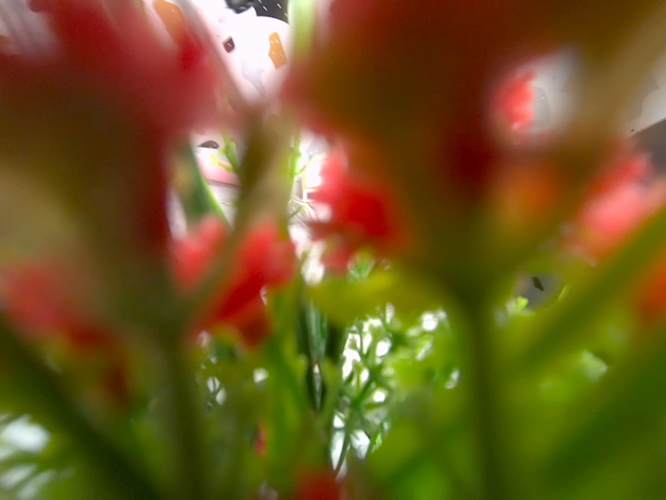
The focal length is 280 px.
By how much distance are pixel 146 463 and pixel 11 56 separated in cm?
7.7

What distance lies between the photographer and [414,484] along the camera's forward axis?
8.8cm

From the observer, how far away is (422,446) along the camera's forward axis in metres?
0.078

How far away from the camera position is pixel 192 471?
0.233ft

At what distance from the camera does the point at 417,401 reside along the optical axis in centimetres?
7.3

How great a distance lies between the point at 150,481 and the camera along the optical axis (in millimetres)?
56

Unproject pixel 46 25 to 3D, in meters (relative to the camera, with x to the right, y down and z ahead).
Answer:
(-0.053, -0.039, 0.048)

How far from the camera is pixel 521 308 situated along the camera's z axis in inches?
3.11

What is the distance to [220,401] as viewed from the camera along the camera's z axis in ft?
0.238

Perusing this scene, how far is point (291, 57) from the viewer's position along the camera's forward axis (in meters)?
0.060

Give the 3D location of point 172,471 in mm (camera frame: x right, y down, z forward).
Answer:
(-38, 49, 60)

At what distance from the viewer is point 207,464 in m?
0.061

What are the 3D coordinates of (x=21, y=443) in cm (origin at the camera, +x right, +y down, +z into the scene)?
(-6.0, 3.5, 4.7)
